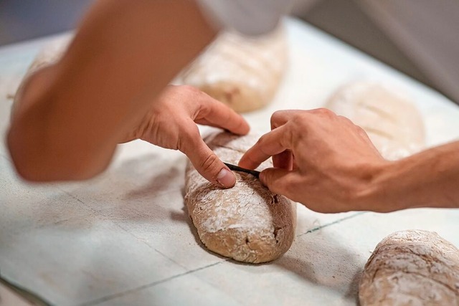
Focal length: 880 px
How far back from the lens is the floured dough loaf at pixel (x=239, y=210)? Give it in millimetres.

Around 1036 millimeters.

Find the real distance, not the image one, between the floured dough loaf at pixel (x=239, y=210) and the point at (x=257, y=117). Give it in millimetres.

Around 386 millimeters, point to point.

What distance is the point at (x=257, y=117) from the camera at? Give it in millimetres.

Estimated at 1400 millimeters.

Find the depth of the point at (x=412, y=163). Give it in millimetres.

Roughly 930 millimeters from the viewpoint.

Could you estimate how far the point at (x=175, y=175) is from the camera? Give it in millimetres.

1200 millimeters from the camera.

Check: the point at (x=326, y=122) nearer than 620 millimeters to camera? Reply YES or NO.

NO

